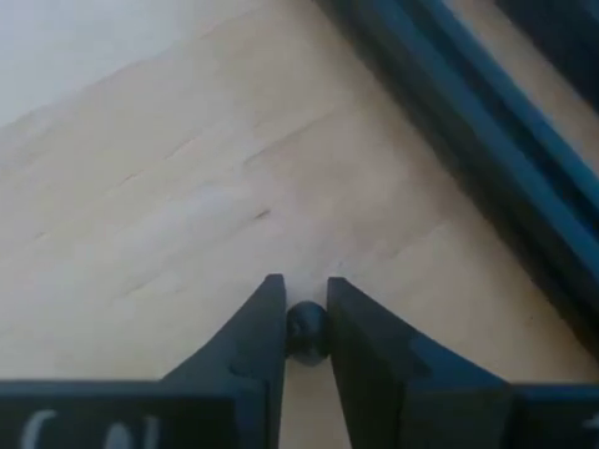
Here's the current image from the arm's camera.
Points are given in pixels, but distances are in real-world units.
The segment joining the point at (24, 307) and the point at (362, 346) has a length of 105 mm.
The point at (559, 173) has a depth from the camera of 116 mm.
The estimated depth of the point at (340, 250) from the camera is 123 mm.
